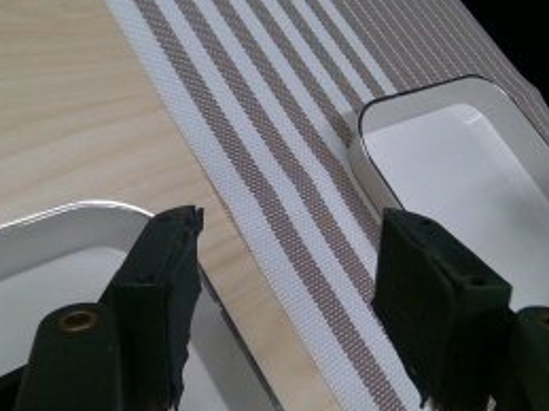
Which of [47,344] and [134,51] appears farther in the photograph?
[134,51]

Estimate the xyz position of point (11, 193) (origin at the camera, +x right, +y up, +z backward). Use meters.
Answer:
(-0.092, 0.004, -0.155)

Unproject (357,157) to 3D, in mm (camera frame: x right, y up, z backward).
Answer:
(40, 23, -227)

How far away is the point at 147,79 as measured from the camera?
0.676 feet

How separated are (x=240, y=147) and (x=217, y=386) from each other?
0.11 metres

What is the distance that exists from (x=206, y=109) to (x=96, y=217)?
0.09 m

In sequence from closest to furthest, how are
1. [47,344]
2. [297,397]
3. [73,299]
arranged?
[47,344] → [73,299] → [297,397]

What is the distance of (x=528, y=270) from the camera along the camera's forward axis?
262 millimetres

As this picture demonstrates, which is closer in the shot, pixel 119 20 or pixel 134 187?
pixel 134 187

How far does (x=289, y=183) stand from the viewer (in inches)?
8.39

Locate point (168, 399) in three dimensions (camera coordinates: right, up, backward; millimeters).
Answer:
(-19, -35, -81)

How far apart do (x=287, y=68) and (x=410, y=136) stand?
81 millimetres

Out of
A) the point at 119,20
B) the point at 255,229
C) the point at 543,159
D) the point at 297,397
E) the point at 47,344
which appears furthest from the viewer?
the point at 543,159

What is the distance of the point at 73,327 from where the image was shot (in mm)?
70

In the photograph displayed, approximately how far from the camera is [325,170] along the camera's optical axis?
0.747 feet

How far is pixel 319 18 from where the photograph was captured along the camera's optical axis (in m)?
0.29

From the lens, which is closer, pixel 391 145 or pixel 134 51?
pixel 134 51

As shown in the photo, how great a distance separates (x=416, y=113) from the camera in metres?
0.28

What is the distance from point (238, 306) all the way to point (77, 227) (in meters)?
0.07

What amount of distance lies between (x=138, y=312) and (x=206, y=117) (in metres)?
0.15

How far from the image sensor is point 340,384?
0.580 feet

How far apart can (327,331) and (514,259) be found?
136mm

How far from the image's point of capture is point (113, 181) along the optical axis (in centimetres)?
17.5
